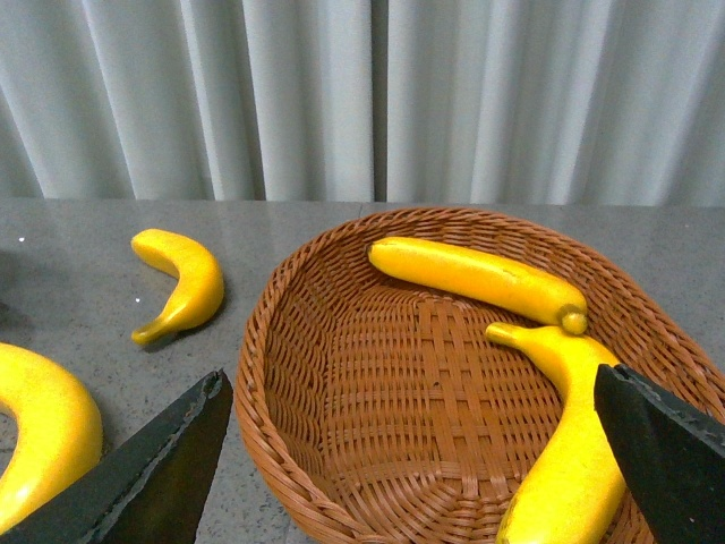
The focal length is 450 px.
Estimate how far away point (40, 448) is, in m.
0.231
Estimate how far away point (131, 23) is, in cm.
56.6
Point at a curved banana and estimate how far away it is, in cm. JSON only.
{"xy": [566, 455], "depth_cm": 21.6}
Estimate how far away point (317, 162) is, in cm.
65.7
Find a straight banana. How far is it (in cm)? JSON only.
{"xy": [476, 278], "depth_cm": 36.7}
